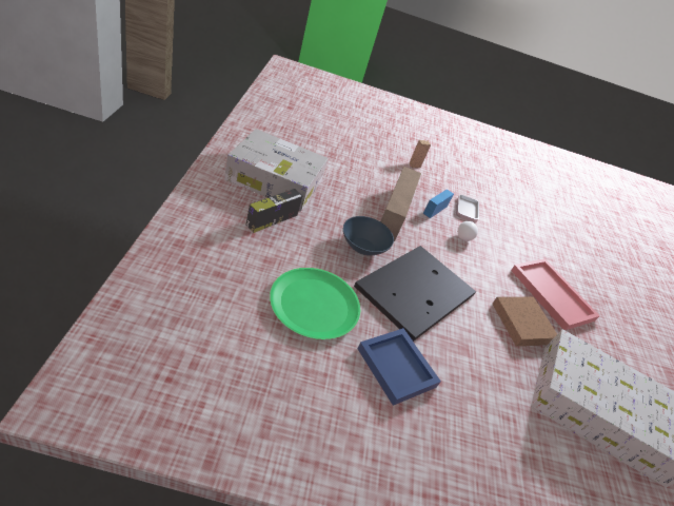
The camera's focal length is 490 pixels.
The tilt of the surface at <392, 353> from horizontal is 0°.
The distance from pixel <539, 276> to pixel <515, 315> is 16.3 cm.
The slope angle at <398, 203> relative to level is 0°.
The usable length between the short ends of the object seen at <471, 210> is 7.5 cm.
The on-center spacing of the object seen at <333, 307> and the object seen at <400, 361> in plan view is 15.5 cm.
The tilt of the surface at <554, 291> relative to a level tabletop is 0°.
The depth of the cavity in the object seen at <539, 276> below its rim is 0.9 cm.
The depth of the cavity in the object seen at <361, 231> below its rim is 3.1 cm.
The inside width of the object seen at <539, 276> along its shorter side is 7.3 cm.
